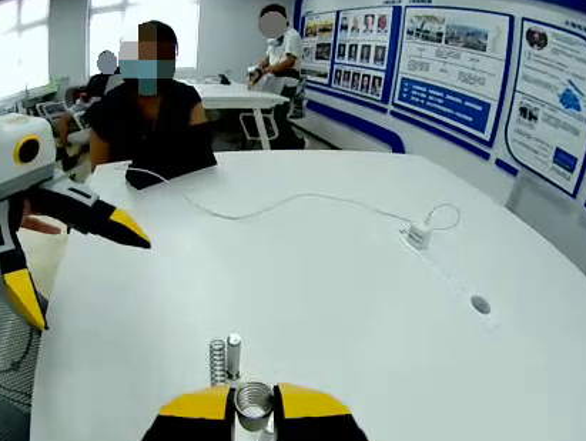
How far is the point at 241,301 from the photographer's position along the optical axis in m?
0.348

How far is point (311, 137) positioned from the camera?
421.2cm

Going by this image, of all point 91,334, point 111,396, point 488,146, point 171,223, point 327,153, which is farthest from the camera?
point 488,146

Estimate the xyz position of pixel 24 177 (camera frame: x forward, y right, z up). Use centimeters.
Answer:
(18.0, -22.7, 4.4)

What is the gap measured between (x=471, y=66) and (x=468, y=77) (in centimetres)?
10.1

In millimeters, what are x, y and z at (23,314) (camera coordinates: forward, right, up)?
(146, -196, -66)

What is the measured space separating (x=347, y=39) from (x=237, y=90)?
1.640m

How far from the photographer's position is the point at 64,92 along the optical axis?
2.882 metres

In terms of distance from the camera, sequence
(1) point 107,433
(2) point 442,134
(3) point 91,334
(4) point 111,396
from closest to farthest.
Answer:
(1) point 107,433, (4) point 111,396, (3) point 91,334, (2) point 442,134

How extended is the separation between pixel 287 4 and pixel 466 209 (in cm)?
469.4

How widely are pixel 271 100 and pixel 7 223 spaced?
2.194m

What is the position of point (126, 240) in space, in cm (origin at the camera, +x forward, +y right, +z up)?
(24.8, -15.4, -1.7)

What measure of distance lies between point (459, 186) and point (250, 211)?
30.16 inches

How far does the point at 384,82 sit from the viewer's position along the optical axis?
9.020 feet

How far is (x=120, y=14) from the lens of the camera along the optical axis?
3.038 meters

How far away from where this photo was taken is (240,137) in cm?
253.2

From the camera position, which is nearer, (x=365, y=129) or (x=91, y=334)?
(x=91, y=334)

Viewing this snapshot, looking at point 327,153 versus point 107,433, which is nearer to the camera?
point 107,433

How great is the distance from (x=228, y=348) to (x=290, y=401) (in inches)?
6.32

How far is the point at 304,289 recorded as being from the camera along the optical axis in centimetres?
38.5

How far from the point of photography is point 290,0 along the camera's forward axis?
390.4 cm

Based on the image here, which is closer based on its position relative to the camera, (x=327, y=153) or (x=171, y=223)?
(x=171, y=223)

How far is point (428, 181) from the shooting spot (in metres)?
0.873
